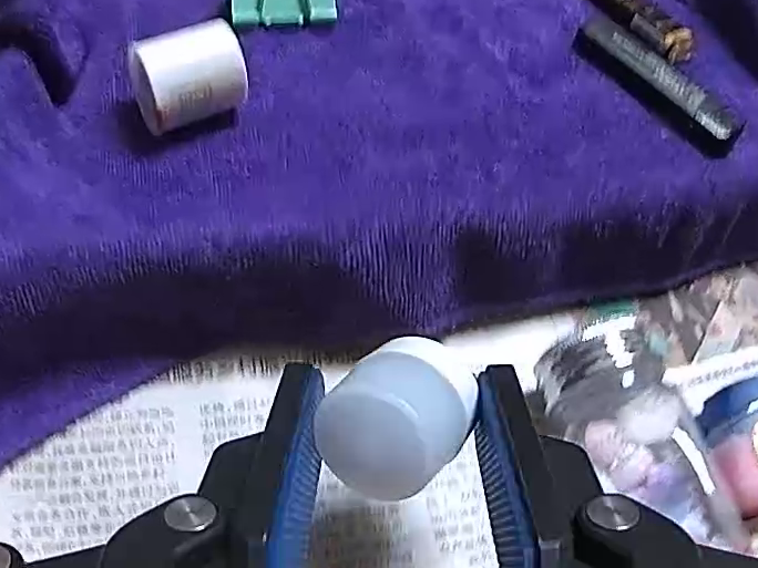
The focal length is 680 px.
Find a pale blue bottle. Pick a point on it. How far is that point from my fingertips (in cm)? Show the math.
Where the fingertips would meet: pixel (395, 391), depth ≈ 13.1 cm
Pale blue bottle: pixel (396, 419), depth ≈ 9.8 cm
Ahead = object depth − fingertip depth = 9.8 − 13.1 = -3.3 cm
Right of the fingertips ≈ 0.0 cm
Down from the fingertips ≈ -0.4 cm
Straight-line distance = √(ahead² + right² + down²) = √((-3.3)² + 0.0² + (-0.4)²) = 3.3 cm
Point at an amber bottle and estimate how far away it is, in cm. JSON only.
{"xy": [630, 4], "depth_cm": 29.6}
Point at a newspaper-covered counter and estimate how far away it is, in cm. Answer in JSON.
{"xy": [74, 506], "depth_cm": 13.4}
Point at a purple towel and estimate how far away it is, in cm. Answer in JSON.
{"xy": [408, 131], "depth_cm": 22.7}
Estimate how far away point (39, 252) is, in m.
0.135
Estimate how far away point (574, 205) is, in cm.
17.1
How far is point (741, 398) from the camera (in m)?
0.161
